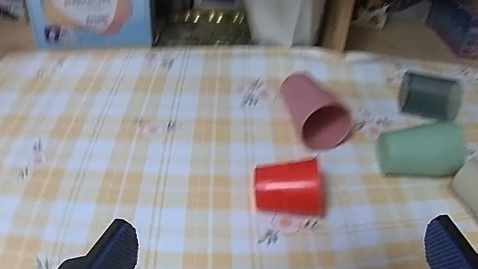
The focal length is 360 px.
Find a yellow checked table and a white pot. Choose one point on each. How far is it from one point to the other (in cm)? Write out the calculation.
Yellow checked table: pixel (119, 150), depth ≈ 42.3 cm
White pot: pixel (286, 9), depth ≈ 58.9 cm
Difference in the image plane ≈ 31.2 cm
Depth difference = 58.9 − 42.3 = 16.6 cm
Distance = √(difference in the image plane² + depth difference²) = √(31.2² + 16.6²) = 35.3 cm
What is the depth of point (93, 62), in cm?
56.9
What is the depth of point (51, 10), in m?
0.595
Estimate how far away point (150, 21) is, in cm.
66.1
